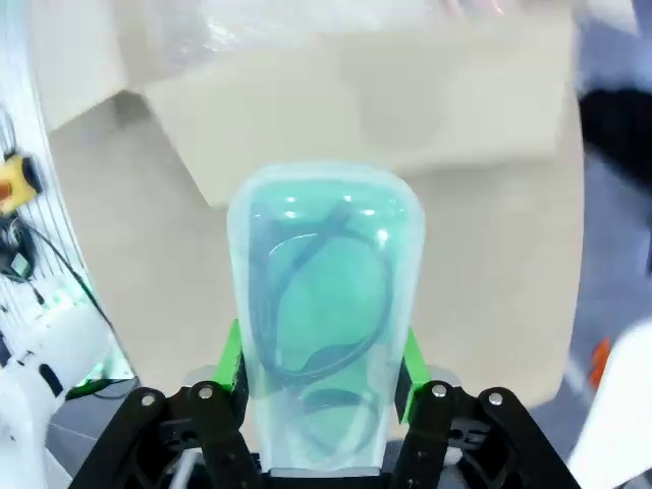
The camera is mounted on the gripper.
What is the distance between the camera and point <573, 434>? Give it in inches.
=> about 66.5 in
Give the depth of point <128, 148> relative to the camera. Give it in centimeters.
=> about 34.1 cm
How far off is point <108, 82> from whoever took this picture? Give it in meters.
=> about 0.222 m
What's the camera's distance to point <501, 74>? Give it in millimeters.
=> about 237 mm
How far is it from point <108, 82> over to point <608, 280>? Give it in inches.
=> about 69.2 in
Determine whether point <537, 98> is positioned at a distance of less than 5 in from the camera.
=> no
